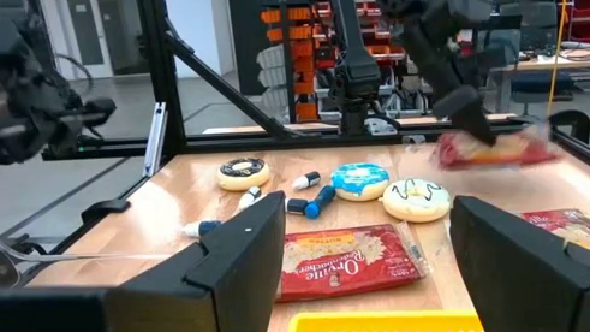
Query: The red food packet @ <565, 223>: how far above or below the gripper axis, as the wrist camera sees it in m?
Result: Should be 0.176 m down.
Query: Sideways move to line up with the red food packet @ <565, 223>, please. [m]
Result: Should be 0.248 m right.
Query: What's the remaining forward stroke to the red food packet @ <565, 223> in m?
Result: Roughly 0.270 m.
